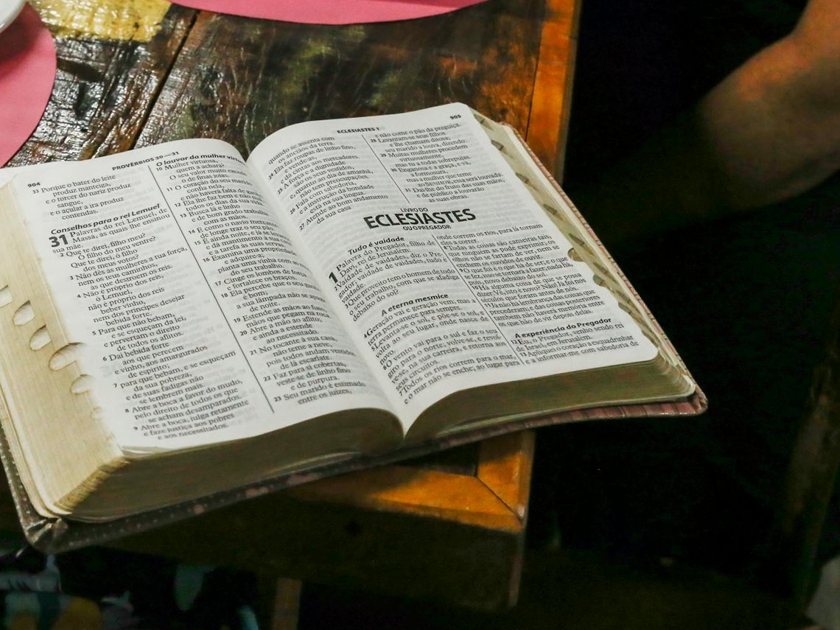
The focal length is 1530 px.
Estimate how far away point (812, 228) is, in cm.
114.9
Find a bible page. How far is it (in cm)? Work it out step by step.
Position in the image: (440, 256)
Edge pixels: (277, 132), (634, 362)
Size in the image = √((634 - 277)² + (362 - 132)²) = 425 px
Actual size ≈ 21.1 cm
Depth = focal length · actual size / size in the image = 1530 · 21.1 / 425 = 76.0 cm
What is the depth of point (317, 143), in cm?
81.2
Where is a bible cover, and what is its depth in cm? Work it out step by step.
Position in the image: (197, 507)
Edge pixels: (9, 483), (651, 318)
Size in the image = √((651 - 9)² + (483 - 318)²) = 663 px
Actual size ≈ 29.4 cm
Depth = focal length · actual size / size in the image = 1530 · 29.4 / 663 = 67.8 cm
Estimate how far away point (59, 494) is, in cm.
64.2
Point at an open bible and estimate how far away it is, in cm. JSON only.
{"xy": [289, 310], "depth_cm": 70.6}
